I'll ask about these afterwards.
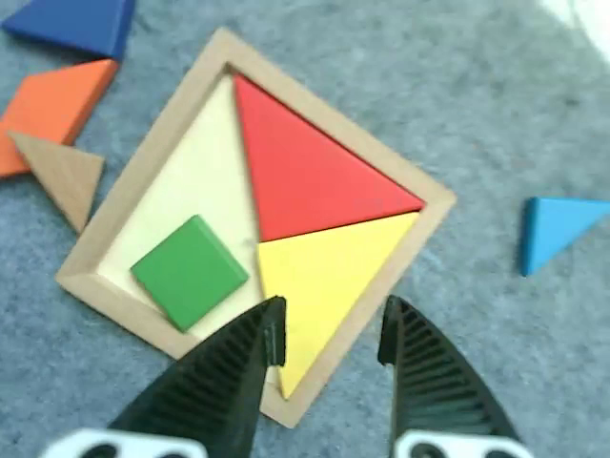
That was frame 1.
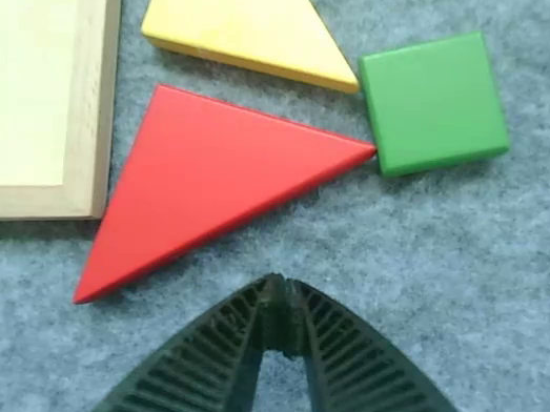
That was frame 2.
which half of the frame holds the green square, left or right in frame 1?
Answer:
Left
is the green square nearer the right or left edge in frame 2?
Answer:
Right
